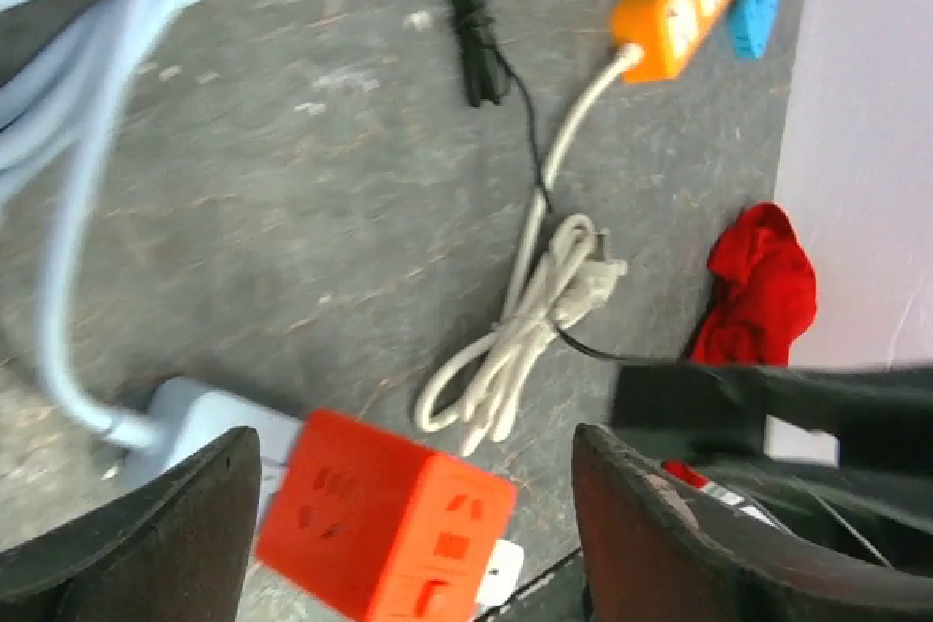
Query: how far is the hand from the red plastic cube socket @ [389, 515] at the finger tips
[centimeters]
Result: About 7 cm
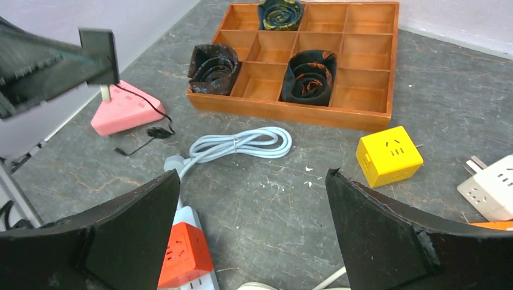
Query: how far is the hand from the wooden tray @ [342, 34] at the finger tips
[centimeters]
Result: About 42 cm
